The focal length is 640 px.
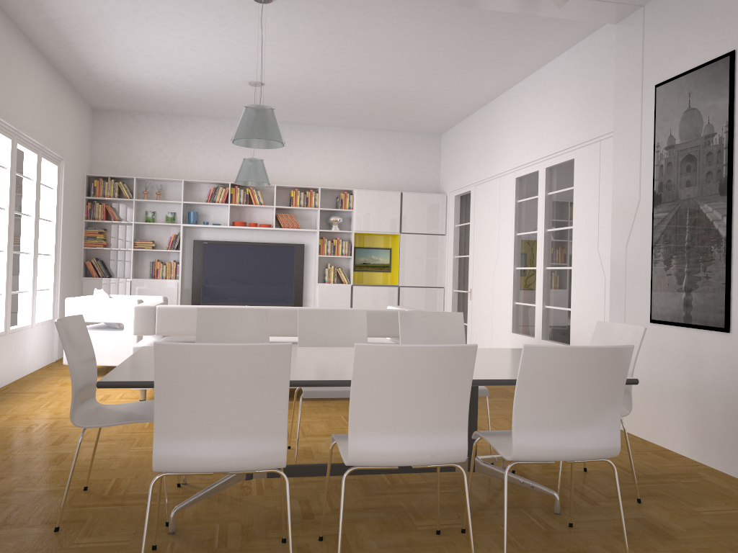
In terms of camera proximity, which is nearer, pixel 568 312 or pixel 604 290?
pixel 604 290

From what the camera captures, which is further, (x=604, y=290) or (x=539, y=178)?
(x=539, y=178)

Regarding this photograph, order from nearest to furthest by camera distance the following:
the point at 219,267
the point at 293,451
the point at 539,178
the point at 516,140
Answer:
1. the point at 293,451
2. the point at 539,178
3. the point at 516,140
4. the point at 219,267

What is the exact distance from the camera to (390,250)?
10.2 meters

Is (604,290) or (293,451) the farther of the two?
(604,290)

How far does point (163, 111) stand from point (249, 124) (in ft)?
15.9

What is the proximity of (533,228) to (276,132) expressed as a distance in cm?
331

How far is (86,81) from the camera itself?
26.3 ft

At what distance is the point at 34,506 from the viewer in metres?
3.11

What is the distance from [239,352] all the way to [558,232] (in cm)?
505

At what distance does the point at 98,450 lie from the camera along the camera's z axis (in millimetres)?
4094

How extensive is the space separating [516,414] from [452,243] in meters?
7.29

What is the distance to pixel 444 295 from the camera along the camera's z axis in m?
10.1

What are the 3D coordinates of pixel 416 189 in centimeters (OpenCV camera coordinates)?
(78, -121, 1040)

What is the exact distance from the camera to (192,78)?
776 centimetres

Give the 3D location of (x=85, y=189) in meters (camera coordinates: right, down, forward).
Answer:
(-4.02, -1.04, 9.05)

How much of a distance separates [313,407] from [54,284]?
4.10m

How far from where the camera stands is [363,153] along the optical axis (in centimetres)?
1023

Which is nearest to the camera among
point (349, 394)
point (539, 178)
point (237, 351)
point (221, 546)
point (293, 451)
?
point (237, 351)

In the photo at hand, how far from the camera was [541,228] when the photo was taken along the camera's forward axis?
22.6 feet

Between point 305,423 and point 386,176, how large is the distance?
236 inches

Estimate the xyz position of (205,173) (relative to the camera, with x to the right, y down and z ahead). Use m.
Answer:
(-2.50, -1.37, 9.74)

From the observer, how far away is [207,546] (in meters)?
2.72
